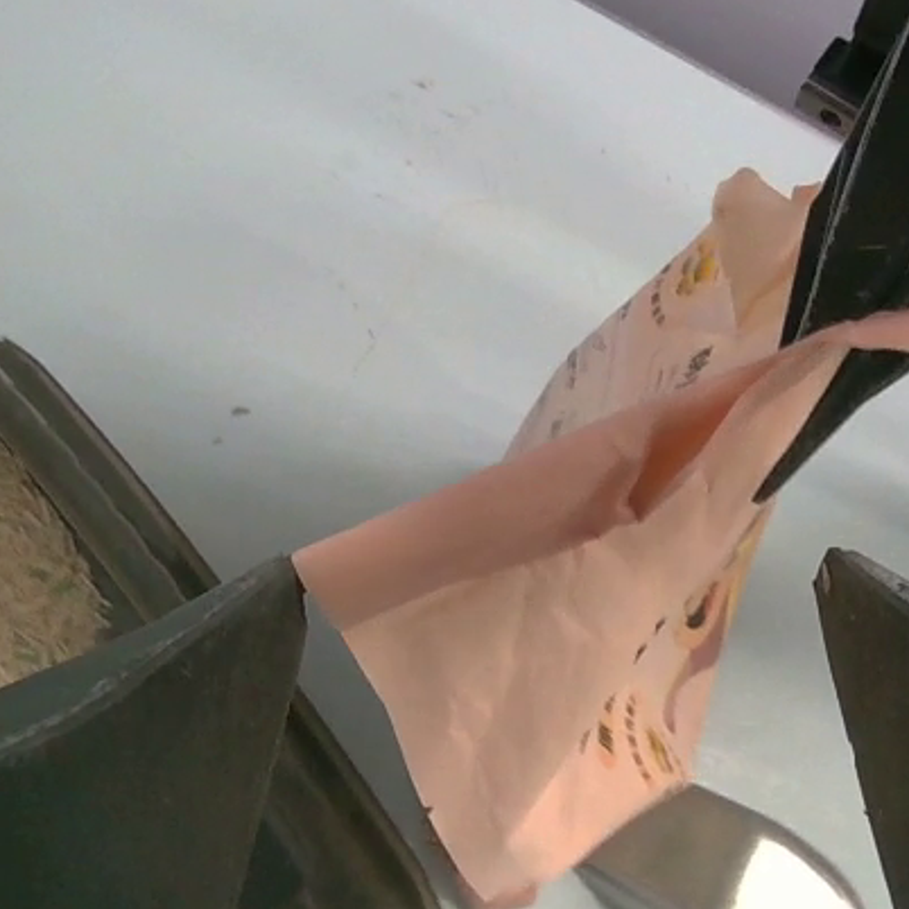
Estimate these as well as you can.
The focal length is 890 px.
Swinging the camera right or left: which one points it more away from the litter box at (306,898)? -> right
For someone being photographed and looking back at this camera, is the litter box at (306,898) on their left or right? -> right
